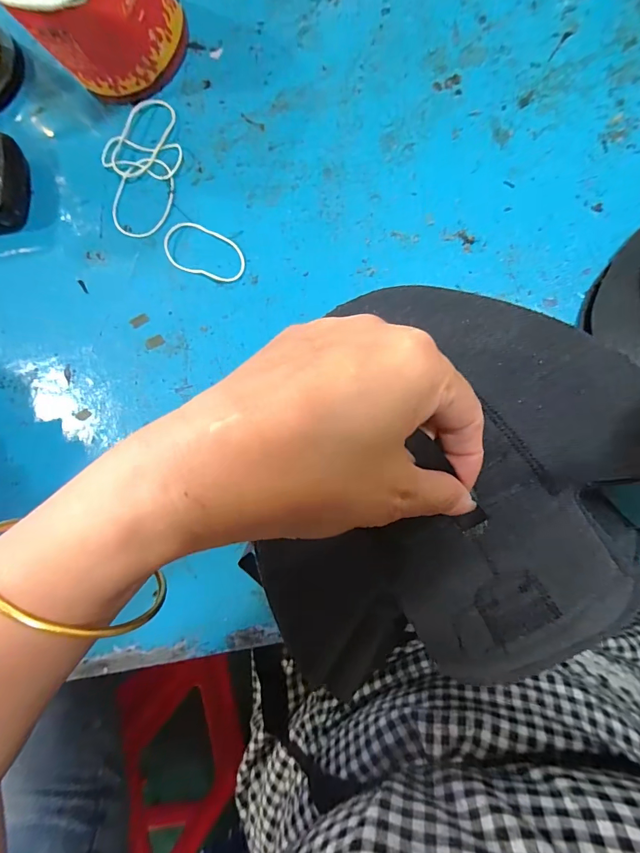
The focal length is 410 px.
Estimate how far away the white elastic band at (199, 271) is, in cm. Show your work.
Opposite edges: (163, 240), (246, 268)
Real size ≈ 6.4 cm
Size in the image = √((246 - 163)² + (268 - 240)²) = 88 px
Distance = focal length · real size / size in the image = 410 · 6.4 / 88 = 29.8 cm
